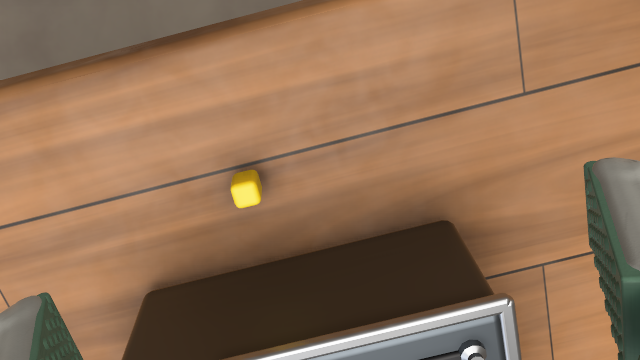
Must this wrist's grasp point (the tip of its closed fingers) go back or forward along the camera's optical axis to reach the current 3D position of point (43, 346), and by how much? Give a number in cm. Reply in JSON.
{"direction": "back", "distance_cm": 2.1}

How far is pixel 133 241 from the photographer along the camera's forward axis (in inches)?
15.68

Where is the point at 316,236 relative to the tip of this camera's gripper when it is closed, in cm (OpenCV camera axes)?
(-0.3, 1.6, 24.9)

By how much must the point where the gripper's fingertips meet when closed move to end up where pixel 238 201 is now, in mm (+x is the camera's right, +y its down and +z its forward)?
(-50, -9, 209)

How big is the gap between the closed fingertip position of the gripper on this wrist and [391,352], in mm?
175

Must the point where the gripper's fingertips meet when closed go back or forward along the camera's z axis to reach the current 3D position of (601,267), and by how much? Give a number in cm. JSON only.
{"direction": "back", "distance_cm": 2.6}

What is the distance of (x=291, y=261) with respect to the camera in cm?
39.8

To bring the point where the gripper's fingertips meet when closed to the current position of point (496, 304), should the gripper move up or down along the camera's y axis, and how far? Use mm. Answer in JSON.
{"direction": "down", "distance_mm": 41}

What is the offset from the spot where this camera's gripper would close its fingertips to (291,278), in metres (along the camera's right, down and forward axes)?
(-0.018, 0.040, 0.223)

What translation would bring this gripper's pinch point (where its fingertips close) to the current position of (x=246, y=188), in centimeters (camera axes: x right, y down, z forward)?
(-4.5, -1.8, 20.6)

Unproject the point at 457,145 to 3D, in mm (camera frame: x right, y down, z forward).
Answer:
(89, -22, 386)

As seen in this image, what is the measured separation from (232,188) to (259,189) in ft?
0.06

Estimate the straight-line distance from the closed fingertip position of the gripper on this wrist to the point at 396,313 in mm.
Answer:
179

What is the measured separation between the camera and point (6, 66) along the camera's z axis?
1.13m

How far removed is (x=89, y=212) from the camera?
388mm

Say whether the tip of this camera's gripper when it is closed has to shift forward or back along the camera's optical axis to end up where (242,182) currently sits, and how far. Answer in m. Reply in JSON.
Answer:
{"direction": "forward", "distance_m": 0.207}

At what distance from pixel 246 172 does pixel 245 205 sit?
0.02 m

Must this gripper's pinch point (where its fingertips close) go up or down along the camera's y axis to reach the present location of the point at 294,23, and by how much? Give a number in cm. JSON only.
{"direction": "up", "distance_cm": 11.5}

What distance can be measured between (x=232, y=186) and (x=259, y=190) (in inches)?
0.67

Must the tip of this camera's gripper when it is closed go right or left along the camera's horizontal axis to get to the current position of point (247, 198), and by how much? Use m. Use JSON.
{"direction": "left", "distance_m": 0.045}
